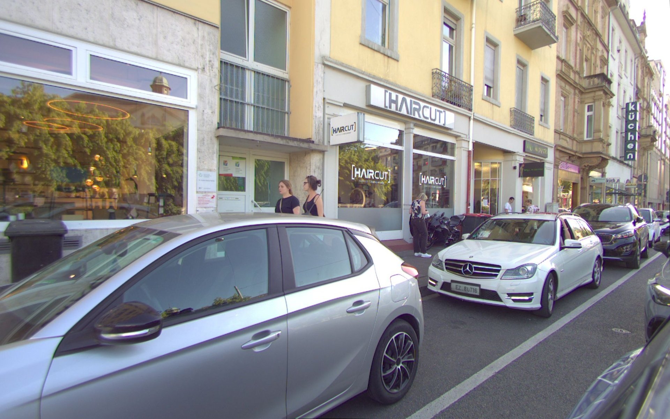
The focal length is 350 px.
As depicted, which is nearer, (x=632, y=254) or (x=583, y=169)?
(x=632, y=254)

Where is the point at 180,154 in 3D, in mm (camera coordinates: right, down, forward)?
(-2936, -964, 6781)

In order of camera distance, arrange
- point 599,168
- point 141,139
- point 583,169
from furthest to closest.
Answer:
point 599,168, point 583,169, point 141,139

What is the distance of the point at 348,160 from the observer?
1556cm

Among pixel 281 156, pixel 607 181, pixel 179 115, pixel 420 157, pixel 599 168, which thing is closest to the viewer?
pixel 179 115

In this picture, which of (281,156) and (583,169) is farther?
(583,169)

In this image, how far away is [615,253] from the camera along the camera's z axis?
881 centimetres

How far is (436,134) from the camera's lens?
11255 mm

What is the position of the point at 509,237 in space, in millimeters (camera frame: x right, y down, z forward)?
(3022, 520, 5859)

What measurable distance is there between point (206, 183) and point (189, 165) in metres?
0.39

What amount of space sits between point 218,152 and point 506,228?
19.7 feet

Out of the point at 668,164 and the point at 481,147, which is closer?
the point at 481,147

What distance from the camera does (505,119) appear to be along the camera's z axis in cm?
1404

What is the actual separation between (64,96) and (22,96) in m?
3.06

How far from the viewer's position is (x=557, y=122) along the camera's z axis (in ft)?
59.5

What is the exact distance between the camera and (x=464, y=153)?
1205 centimetres

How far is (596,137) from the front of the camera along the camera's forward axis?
20663mm

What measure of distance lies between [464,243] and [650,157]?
48.8 m

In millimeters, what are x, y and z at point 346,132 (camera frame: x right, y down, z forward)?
(344, -1545, 7586)

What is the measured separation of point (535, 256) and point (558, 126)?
16.8m

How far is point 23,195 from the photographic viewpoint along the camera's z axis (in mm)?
9359

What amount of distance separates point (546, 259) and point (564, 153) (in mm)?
17472

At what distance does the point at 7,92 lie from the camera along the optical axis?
7.33 metres
